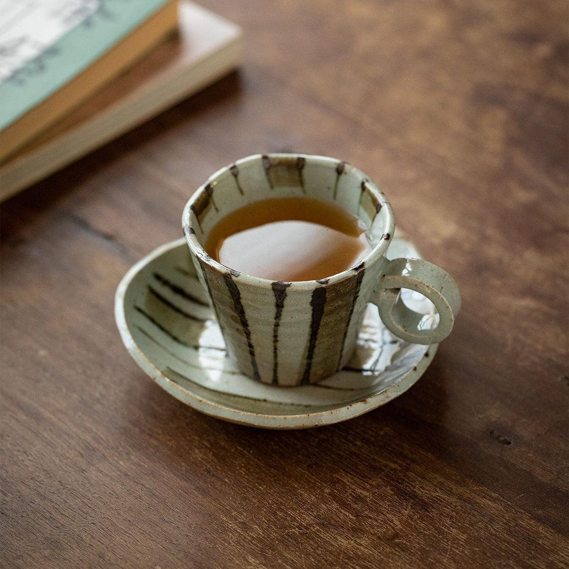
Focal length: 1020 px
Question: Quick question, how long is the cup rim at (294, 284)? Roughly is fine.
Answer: Roughly 8 cm

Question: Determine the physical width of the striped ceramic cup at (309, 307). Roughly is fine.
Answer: Roughly 9 cm

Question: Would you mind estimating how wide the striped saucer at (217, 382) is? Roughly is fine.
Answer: Roughly 13 cm

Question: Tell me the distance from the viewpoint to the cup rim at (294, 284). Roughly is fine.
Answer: Roughly 37 cm

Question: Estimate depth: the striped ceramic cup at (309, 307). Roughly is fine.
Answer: Roughly 38 cm

